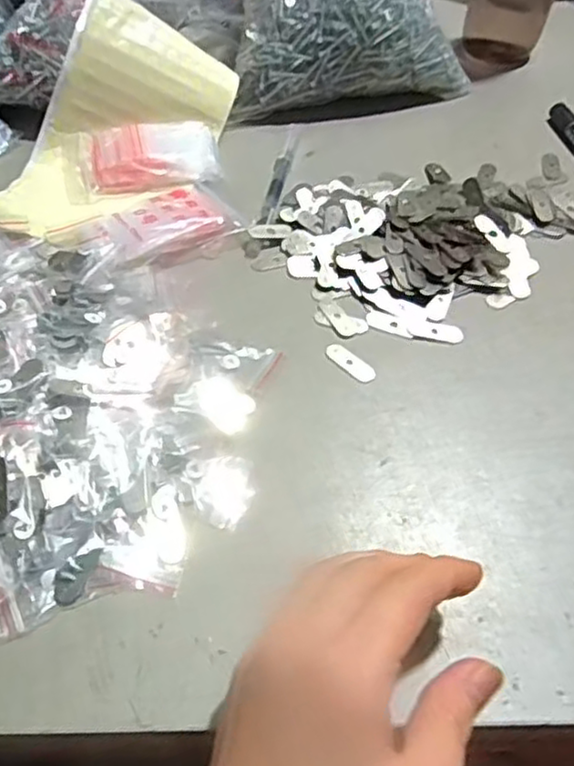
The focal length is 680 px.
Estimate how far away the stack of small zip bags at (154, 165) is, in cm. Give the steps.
Edge pixels: (74, 167), (217, 150)
Actual span ≈ 10.7 cm
Span in the image = sqrt((217 - 74)^2 + (167 - 150)^2) = 144 px
Distance = focal length * actual span / span in the image = 680 * 10.7 / 144 = 50.5 cm
